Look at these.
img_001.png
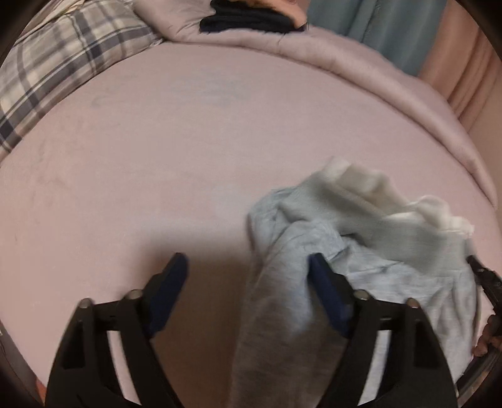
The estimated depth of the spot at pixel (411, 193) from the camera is 7.7 in.
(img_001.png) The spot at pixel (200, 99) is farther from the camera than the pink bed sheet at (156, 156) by 2.5 in.
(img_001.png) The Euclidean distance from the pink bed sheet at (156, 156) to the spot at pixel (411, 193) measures 12.3 in.
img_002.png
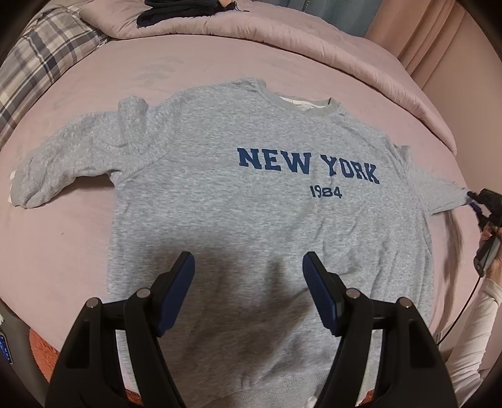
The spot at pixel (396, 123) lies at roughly 15.4 in from the camera.
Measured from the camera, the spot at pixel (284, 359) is 4.6 in away.
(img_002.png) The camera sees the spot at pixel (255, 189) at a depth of 7.8 in.
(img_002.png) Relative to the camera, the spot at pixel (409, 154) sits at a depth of 10.8 in.
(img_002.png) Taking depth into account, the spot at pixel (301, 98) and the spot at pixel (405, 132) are 14.0 in apart.
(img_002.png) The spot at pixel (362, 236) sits 7.8 in from the camera.
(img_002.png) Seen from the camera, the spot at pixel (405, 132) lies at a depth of 15.2 in.
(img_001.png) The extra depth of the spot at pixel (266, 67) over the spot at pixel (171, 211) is 7.7 in.
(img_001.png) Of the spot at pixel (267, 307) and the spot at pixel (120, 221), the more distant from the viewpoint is the spot at pixel (120, 221).
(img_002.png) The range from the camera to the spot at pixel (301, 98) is 11.7 in.
